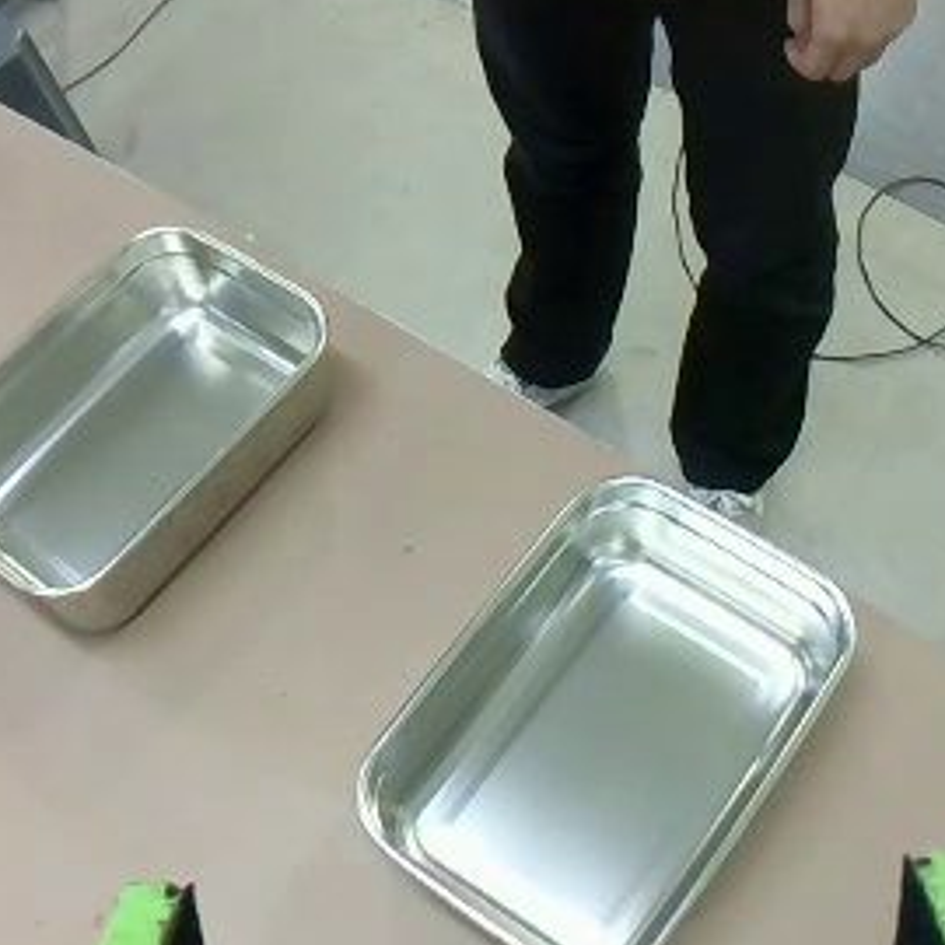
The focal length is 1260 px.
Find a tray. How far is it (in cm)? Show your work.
Location: (589, 754)
Opposite edges: (474, 625), (748, 820)
Apparent size = √((748 − 474)² + (820 − 625)²) = 336 px
True size ≈ 13.0 cm
Depth = focal length × true size ÷ apparent size = 1260 × 13.0 ÷ 336 = 48.8 cm
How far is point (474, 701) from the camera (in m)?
0.509
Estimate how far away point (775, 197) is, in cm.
109.1
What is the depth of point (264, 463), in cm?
56.3
